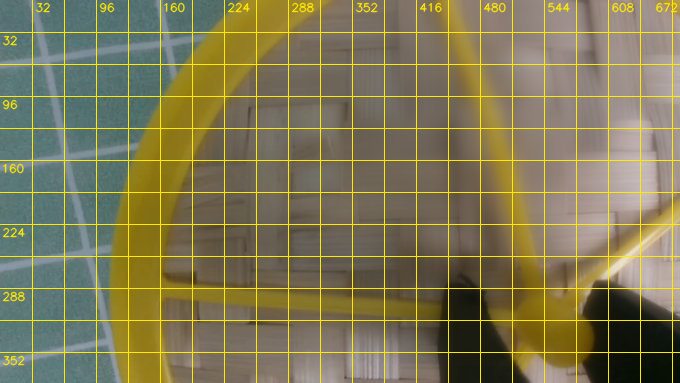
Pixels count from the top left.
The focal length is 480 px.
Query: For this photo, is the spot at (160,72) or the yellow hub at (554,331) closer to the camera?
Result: the yellow hub at (554,331)
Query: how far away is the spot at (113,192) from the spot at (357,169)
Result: approx. 12.1 cm
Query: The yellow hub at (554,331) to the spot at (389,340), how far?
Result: approx. 4.4 cm
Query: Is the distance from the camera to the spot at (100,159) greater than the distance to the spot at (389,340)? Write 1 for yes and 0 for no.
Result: 1
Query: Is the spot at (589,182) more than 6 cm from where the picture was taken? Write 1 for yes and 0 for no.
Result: 1
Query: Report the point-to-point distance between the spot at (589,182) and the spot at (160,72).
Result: approx. 16.6 cm
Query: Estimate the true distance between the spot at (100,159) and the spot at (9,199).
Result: approx. 4.0 cm
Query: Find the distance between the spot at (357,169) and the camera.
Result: approx. 13.4 cm
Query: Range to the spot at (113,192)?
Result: approx. 20.2 cm
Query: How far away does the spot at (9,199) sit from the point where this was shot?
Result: approx. 19.8 cm
